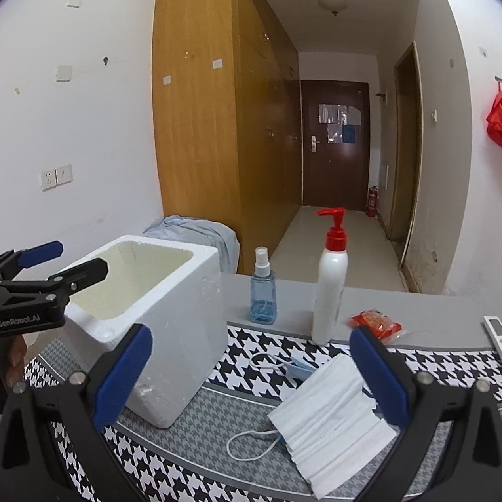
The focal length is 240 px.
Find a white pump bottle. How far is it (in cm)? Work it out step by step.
Position in the image: (329, 292)
Endpoints: (317, 275), (346, 277)
Apparent size = √((346 − 317)² + (277 − 275)²) = 29 px
True size ≈ 3.7 cm
Distance from the camera = focal length × true size / apparent size = 240 × 3.7 / 29 = 30.6 cm
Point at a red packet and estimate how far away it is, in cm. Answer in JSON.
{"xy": [376, 322], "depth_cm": 33.6}
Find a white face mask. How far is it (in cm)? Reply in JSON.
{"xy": [333, 423], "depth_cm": 21.0}
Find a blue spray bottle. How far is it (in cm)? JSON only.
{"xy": [263, 296], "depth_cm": 37.3}
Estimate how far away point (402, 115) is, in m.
1.83
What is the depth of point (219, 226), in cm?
143.5
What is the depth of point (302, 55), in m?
2.67
